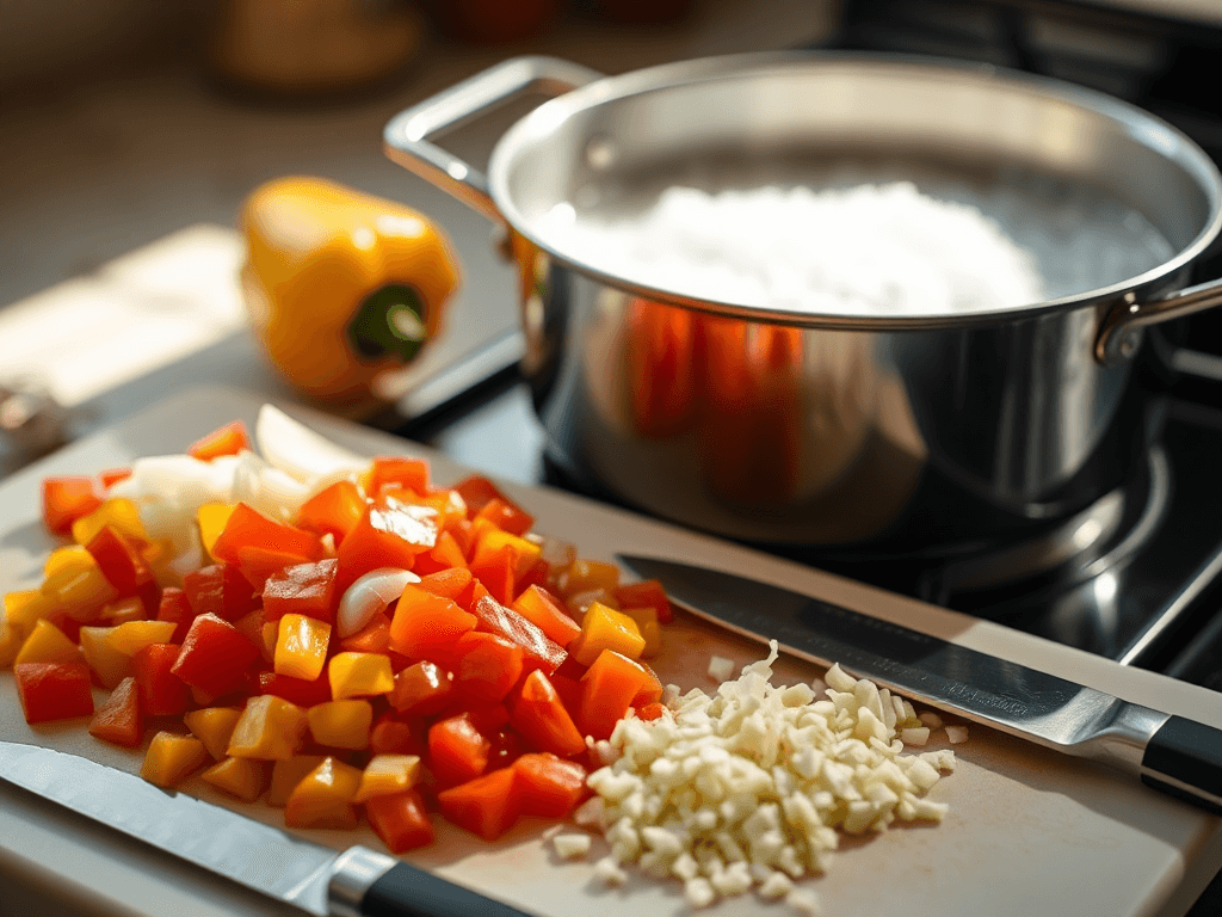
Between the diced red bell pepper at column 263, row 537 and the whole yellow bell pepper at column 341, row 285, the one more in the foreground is the diced red bell pepper.
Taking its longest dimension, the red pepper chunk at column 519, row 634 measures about 30 millimetres.
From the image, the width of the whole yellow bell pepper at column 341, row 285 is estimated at 81 millimetres.
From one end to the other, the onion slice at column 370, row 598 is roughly 27 millimetres.
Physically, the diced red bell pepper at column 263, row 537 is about 31 millimetres in length.
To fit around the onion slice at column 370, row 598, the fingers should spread 12 millimetres.
